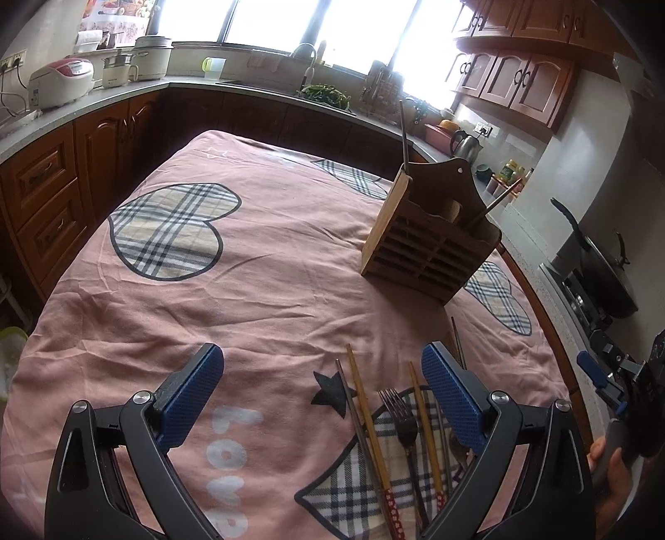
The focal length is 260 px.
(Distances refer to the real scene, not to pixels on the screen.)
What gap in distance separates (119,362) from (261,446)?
0.131 m

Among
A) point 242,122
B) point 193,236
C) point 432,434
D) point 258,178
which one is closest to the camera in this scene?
point 432,434

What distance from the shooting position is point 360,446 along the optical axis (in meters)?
0.173

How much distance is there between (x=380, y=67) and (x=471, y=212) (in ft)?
5.271

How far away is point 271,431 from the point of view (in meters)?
0.163

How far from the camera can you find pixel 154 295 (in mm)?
204

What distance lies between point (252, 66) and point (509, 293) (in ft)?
6.315

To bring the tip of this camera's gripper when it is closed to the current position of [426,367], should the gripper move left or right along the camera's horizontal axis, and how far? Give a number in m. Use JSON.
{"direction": "right", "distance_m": 0.051}

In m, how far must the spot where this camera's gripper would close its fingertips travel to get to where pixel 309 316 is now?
0.122

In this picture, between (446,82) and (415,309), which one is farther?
(446,82)

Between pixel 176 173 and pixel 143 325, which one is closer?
pixel 143 325

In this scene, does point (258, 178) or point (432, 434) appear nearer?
point (432, 434)

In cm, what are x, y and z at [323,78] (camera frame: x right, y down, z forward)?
(2.5, -134.0, 139.9)

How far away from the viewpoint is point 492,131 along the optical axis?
1.251m

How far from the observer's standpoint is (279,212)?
37.0 centimetres

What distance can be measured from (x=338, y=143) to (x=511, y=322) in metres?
1.226

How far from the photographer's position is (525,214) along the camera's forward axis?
803 millimetres

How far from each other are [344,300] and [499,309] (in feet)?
1.075

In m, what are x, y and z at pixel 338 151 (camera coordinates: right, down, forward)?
(0.100, -0.666, 1.304)

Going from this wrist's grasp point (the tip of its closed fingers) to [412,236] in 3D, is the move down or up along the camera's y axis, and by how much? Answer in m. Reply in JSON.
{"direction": "up", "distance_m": 0.078}

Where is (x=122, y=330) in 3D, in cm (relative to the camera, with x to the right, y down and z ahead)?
(-17.0, 4.9, 16.9)

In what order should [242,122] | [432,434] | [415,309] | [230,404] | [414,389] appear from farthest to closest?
[242,122], [415,309], [414,389], [432,434], [230,404]

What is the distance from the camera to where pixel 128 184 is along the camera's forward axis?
98.8 centimetres

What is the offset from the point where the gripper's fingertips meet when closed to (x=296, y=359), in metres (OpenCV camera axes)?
(-0.020, 0.040, 0.082)

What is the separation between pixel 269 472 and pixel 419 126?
6.465 feet

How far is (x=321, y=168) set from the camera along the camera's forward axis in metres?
0.562

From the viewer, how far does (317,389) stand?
200 mm
